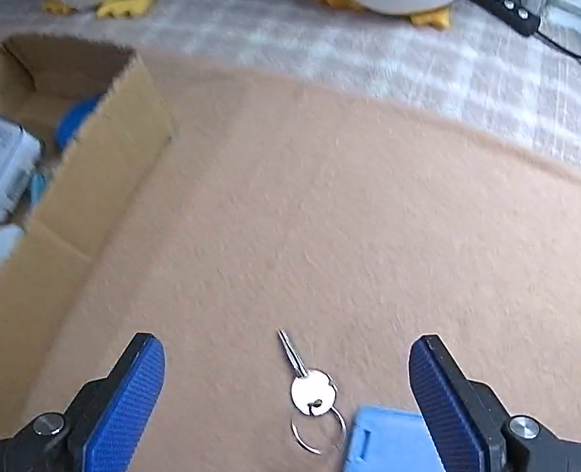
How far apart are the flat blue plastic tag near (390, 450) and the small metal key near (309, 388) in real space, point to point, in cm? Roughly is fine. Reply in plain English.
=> My estimate is 5 centimeters.
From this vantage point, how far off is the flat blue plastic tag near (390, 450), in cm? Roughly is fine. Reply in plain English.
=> About 17 centimeters from the camera.
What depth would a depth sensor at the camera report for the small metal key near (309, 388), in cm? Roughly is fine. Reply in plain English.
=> Close to 18 centimeters.
